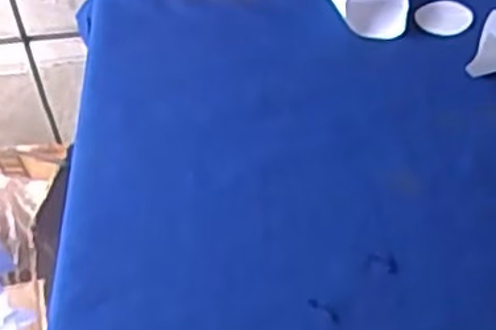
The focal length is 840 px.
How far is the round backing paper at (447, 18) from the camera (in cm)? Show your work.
Edge pixels: (414, 18), (473, 18)
True span ≈ 5.5 cm
Apparent span = 473 − 414 = 59 px
Depth = focal length × true span / apparent span = 840 × 5.5 / 59 = 78.3 cm
